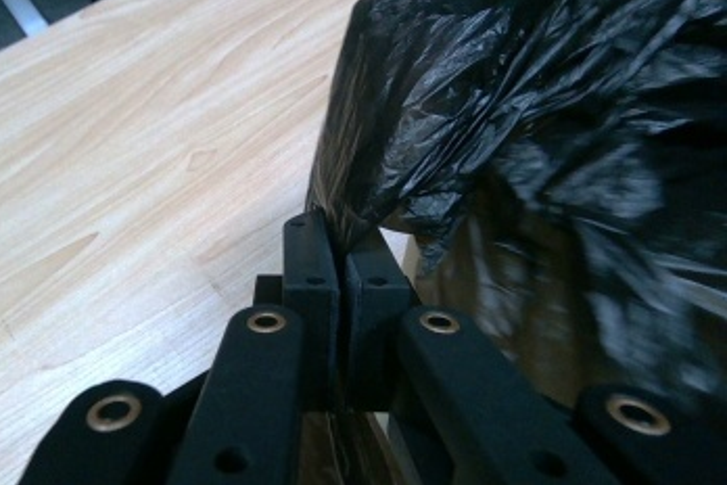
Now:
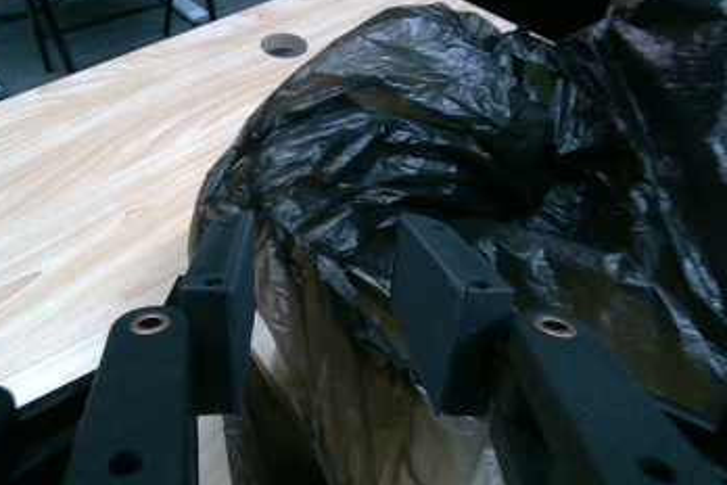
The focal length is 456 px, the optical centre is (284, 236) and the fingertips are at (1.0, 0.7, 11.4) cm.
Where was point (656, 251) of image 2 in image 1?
out of view
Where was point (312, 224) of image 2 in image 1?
[568, 172]
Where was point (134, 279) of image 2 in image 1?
[207, 238]
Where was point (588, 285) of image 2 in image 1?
out of view
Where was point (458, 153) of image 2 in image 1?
out of view
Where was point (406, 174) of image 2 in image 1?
[694, 77]
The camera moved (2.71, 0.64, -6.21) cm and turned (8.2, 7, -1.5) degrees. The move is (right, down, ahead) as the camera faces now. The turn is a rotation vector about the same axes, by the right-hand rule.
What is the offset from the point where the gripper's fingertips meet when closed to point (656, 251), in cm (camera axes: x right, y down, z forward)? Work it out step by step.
Match in image 1: out of view, so can't triangulate
Estimated depth ≈ 15.4 cm
Right of the camera ≈ 12.8 cm
Down from the camera ≈ 0.5 cm
Offset = (right, down, depth) - fingertips = (12.8, 0.5, 15.4) - (1.0, 0.7, 11.4) = (11.8, -0.2, 4.0) cm
Is that point where the fingertips would close? no
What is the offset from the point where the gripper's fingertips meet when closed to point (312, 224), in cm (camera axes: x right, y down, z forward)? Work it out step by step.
Match in image 1: (568, 172)
Lens distortion: small
Corrected for the turn = (568, 172) rotated by (-8.2, -7, 1.5) degrees = (494, 246)
Shift in x = 494 - 312 = 182 px
Pixels from centre = 494 - 284 = 210 px
Depth = (focal length * move right - pixels from centre * move ahead) / shift = (456 * 2.71 - 210 * (-6.21)) / 182 = (1235.76 - (-1304.1)) / 182 = 2539.86 / 182 = 14.0 cm
Right of the camera = (x - centre x) * depth / focal length = (312 - 284) * 14.0 / 456 = 0.9 cm
Down from the camera = (y - centre y) * depth / focal length = (224 - 236) * 14.0 / 456 = -0.4 cm
Offset = (right, down, depth) - fingertips = (0.9, -0.4, 14.0) - (1.0, 0.7, 11.4) = (-0.1, -1.1, 2.6) cm
Is that point where the fingertips would close? no
